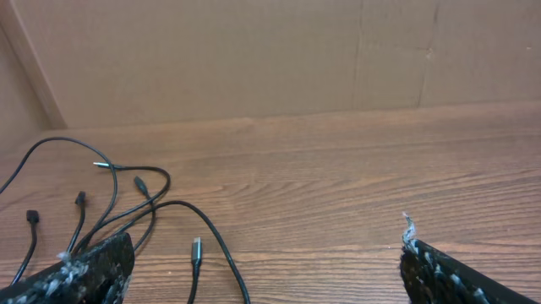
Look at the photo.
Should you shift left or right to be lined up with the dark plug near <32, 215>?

Left

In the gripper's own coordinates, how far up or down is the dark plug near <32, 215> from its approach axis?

168 mm down

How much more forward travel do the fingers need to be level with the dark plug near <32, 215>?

223 mm

